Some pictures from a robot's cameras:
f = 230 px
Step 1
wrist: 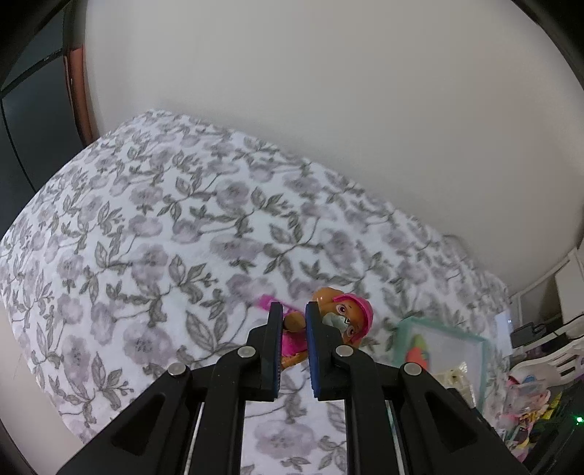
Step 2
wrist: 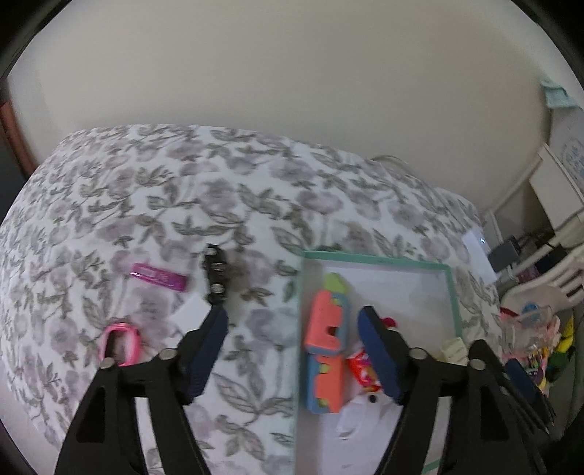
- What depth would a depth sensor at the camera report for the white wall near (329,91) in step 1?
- Around 0.372 m.
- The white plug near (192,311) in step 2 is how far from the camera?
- Around 0.207 m.
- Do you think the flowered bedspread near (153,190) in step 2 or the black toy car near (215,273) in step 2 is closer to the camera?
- The black toy car.
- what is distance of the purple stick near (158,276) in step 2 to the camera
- Around 0.233 m.
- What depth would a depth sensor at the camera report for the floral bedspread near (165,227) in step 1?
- Around 0.316 m.
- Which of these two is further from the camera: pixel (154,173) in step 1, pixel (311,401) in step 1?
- Pixel (154,173) in step 1.
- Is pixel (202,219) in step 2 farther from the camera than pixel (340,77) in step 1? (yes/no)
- No.
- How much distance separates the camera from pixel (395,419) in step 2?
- Around 0.190 m.
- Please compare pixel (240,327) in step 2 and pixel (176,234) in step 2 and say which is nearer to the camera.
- Pixel (240,327) in step 2.
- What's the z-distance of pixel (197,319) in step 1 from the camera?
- Around 0.258 m.
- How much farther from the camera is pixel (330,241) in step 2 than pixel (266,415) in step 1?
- 0.086 m.
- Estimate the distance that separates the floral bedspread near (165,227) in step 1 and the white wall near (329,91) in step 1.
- Around 0.405 m.
